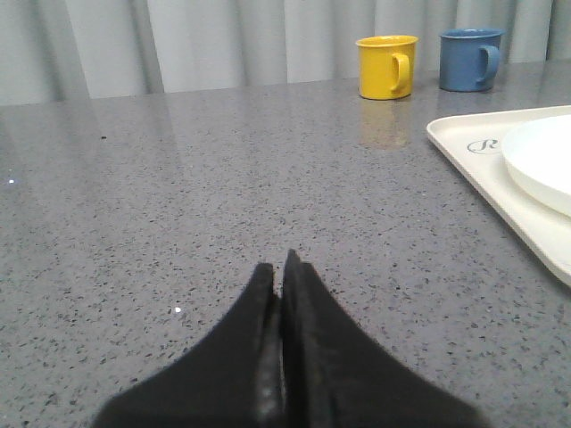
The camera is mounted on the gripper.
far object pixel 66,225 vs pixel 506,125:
Pixel 506,125
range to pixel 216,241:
28.6 cm
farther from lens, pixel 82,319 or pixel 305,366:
Pixel 82,319
